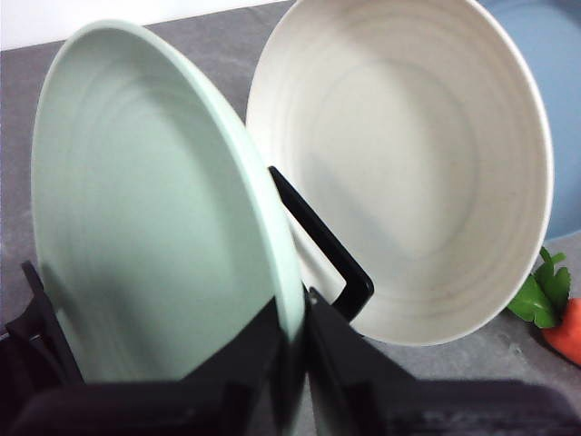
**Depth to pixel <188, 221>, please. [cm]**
16.1

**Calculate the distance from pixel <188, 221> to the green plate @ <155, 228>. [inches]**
0.9

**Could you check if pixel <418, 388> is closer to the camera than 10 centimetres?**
Yes.

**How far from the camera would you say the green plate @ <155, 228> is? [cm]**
17.6

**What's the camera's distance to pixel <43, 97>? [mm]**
188

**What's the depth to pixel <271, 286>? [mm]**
131

